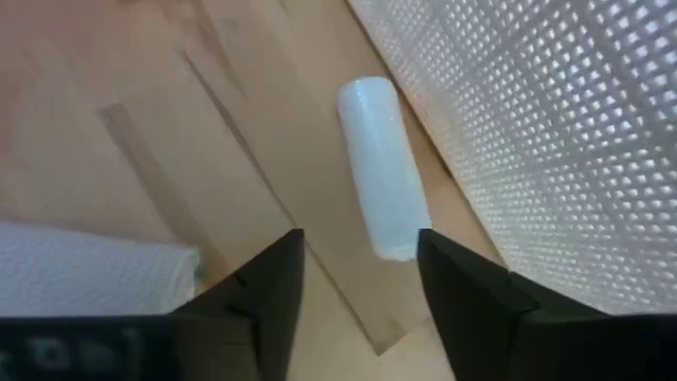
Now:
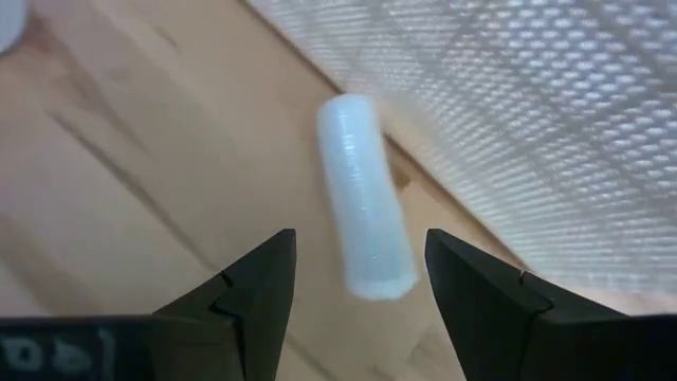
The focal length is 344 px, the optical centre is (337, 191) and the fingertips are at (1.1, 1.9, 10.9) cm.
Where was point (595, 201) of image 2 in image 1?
[581, 230]
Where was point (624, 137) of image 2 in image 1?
[616, 177]
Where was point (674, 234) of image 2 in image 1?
[638, 276]
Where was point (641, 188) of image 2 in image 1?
[621, 228]
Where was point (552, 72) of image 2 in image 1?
[569, 103]
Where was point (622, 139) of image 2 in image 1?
[614, 178]
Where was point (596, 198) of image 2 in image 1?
[582, 227]
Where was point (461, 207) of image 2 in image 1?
[470, 208]
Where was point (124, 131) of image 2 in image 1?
[230, 75]
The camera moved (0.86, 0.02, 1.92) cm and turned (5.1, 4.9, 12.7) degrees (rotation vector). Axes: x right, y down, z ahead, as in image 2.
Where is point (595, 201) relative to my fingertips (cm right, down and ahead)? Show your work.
In image 1: (581, 230)
Lens distortion: too large to triangulate
Depth by eye ≈ 11.1 cm
Right of the camera = (x − centre x) × depth ÷ focal length = (595 − 337) × 11.1 ÷ 344 = 8.3 cm
Down from the camera = (y − centre y) × depth ÷ focal length = (201 − 191) × 11.1 ÷ 344 = 0.3 cm
From the fingertips = (right, down, depth) − fingertips = (8.3, 0.3, 11.1) − (1.1, 1.9, 10.9) = (7.2, -1.6, 0.2) cm
Would closing now pinch that exact spot? no
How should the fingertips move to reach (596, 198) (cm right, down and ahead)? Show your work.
In image 1: (582, 227)
Lens distortion: too large to triangulate
Depth by eye ≈ 11.0 cm
Right of the camera = (x − centre x) × depth ÷ focal length = (596 − 337) × 11.0 ÷ 344 = 8.3 cm
Down from the camera = (y − centre y) × depth ÷ focal length = (198 − 191) × 11.0 ÷ 344 = 0.2 cm
From the fingertips = (right, down, depth) − fingertips = (8.3, 0.2, 11.0) − (1.1, 1.9, 10.9) = (7.2, -1.7, 0.1) cm
Would closing now pinch that exact spot? no
